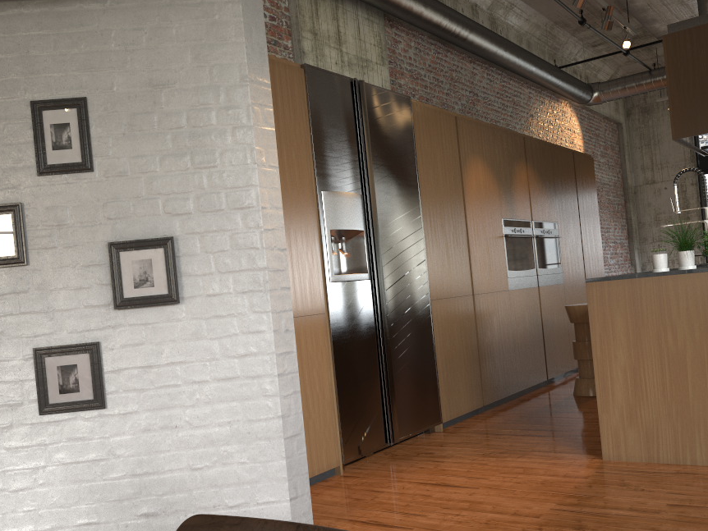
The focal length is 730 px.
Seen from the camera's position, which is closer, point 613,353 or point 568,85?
point 613,353

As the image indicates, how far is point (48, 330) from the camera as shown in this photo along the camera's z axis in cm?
362

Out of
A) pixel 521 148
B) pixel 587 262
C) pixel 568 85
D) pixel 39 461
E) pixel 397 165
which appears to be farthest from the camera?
pixel 568 85

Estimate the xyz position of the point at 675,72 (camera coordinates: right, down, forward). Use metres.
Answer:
(3.11, -1.86, 7.23)

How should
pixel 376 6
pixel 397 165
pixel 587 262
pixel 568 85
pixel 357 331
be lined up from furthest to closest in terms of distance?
1. pixel 568 85
2. pixel 587 262
3. pixel 376 6
4. pixel 397 165
5. pixel 357 331

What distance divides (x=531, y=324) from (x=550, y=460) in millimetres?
3440

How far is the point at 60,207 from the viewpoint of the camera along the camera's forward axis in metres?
3.66

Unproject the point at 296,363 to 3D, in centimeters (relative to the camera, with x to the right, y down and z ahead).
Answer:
(-31, 52, 387)

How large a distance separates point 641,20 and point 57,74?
346 inches

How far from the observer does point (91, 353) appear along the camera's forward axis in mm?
3625

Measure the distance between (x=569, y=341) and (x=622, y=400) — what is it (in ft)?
15.1

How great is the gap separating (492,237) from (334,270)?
2673 millimetres

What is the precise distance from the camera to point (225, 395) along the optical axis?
146 inches

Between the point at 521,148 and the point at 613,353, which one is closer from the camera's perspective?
the point at 613,353

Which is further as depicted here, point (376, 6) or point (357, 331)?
point (376, 6)

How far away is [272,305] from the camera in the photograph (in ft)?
12.3

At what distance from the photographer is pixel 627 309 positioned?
4.92m

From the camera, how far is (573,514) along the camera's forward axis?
12.9 feet

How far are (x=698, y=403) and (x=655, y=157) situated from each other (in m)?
12.1

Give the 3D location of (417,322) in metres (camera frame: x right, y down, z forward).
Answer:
(0.55, 0.50, 6.34)

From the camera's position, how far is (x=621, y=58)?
14.1 m

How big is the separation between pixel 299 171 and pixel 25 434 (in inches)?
101

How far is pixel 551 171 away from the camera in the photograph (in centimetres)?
949
